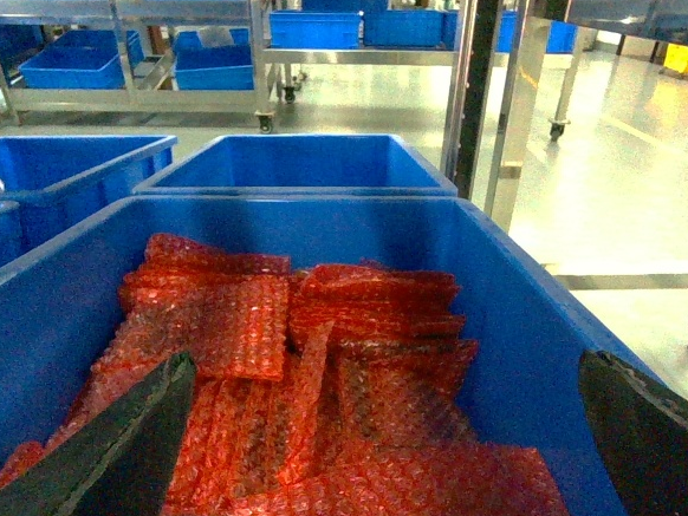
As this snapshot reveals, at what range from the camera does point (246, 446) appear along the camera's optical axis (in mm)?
277

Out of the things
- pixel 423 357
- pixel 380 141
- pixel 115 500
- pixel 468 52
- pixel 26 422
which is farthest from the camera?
pixel 380 141

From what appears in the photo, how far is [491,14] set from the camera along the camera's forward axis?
26.27 inches

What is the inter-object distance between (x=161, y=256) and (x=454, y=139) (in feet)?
1.671

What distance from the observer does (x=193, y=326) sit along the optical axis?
36.8cm

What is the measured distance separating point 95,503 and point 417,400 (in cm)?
30.3

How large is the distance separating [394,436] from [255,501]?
4.06 inches

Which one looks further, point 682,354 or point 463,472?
point 682,354

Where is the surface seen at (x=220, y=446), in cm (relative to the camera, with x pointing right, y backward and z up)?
(-7.1, -26.8, -10.8)

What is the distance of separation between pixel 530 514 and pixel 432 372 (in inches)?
6.81

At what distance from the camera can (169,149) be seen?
0.891 meters

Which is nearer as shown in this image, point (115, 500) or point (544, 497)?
point (115, 500)

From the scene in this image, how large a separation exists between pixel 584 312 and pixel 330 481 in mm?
158

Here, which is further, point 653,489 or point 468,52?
point 468,52

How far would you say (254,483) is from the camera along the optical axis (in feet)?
0.826

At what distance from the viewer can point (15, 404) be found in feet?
0.911

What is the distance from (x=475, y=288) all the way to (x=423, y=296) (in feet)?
0.156

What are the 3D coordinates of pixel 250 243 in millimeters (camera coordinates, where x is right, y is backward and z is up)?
(-97, -491, 14)

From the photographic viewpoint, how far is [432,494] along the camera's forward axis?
22.1 cm

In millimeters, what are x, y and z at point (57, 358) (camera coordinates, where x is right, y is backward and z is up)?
(-195, -319, -69)

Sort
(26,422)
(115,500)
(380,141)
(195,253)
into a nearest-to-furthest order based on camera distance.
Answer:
(115,500) < (26,422) < (195,253) < (380,141)

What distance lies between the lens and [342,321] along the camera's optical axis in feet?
1.261

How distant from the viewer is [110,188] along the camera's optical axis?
2.112ft
